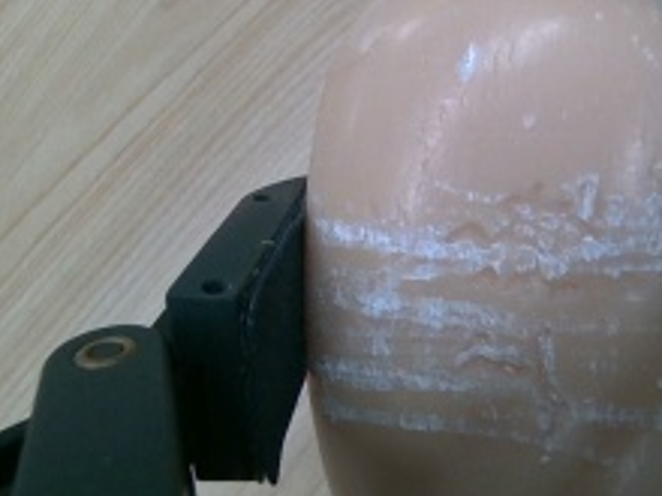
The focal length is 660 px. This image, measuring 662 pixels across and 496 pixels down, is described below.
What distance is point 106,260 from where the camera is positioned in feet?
0.621

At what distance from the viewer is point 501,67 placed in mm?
68

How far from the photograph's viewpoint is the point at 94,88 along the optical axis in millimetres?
196

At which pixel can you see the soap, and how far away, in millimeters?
(516, 248), 66 millimeters

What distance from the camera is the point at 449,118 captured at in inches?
2.68

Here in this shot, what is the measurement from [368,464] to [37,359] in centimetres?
14.2

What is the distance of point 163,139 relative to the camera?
189 mm

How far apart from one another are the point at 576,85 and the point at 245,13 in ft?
0.453

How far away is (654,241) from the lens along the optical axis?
6.5 cm

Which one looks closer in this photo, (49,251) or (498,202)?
(498,202)

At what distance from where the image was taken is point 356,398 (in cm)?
7.5

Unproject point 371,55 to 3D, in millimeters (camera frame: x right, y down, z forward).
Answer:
(5, -22, 75)

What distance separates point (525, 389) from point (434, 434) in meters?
0.011

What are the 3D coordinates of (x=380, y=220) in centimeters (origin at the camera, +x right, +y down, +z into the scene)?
(0.6, -0.3, 7.0)

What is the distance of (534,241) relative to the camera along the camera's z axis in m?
0.066

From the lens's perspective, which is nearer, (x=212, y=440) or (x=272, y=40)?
(x=212, y=440)
